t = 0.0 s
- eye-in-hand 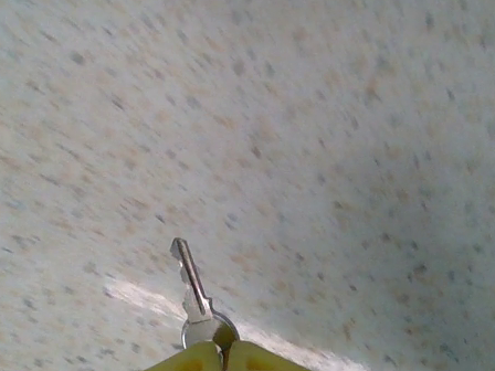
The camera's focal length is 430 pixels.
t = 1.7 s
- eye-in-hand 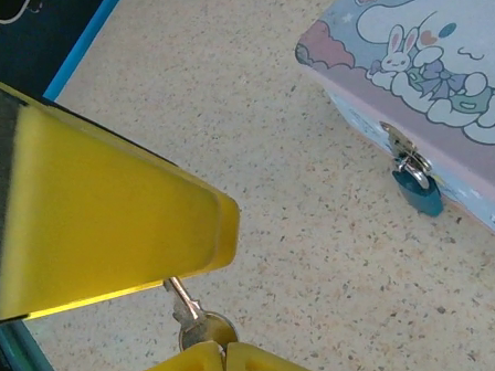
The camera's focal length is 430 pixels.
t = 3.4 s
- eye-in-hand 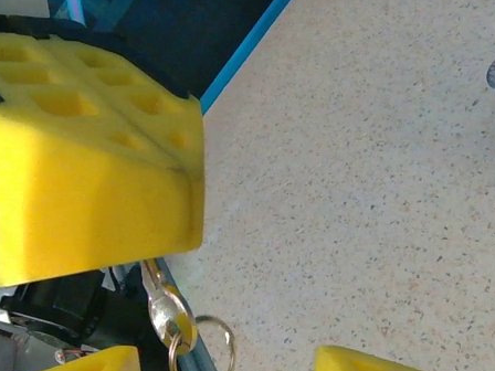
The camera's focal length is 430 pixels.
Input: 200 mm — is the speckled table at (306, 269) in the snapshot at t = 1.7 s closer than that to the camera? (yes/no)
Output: no
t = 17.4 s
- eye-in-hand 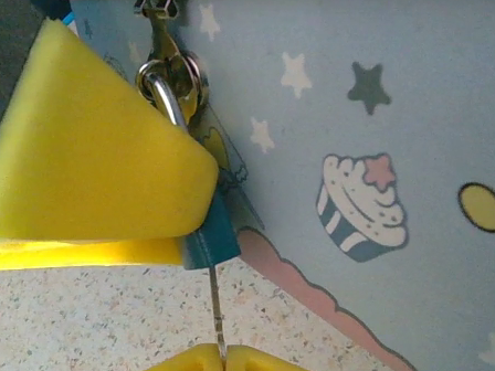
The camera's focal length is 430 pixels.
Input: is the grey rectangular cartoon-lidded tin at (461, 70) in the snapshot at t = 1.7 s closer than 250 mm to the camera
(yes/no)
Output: yes
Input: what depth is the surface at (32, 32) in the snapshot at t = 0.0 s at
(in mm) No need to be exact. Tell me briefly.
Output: 163 mm.
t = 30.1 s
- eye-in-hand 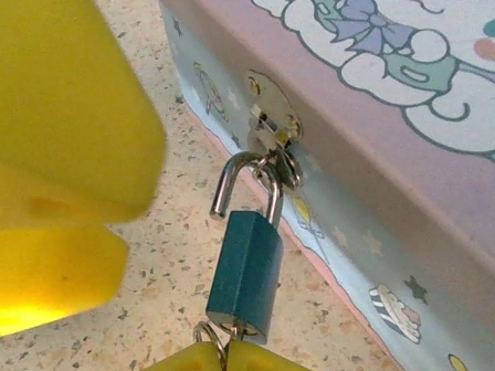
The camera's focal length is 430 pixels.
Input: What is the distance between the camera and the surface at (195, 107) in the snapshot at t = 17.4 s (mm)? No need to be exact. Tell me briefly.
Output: 91 mm from the camera.
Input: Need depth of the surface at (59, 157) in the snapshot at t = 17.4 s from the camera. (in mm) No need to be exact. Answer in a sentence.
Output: The camera is 61 mm from the surface at (59, 157) in the snapshot at t = 17.4 s.
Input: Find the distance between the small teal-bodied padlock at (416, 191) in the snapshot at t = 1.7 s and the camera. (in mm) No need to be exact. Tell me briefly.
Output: It's about 223 mm away.
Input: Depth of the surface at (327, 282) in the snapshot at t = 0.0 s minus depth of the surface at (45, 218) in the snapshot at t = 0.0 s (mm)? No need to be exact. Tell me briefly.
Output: My estimate is -30 mm.
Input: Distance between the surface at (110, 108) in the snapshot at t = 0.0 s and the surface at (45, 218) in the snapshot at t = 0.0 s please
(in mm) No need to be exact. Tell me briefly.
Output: 51 mm or so.
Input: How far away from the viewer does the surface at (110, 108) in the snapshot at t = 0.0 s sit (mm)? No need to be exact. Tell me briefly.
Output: About 154 mm.
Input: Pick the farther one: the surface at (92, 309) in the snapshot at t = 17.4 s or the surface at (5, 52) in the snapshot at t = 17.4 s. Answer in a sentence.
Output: The farther one is the surface at (92, 309) in the snapshot at t = 17.4 s.
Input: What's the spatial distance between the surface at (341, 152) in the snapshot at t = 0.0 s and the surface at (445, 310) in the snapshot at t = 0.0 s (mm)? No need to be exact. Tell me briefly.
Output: Roughly 54 mm.
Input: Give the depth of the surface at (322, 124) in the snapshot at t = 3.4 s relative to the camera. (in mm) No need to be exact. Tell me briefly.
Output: It's 450 mm away.
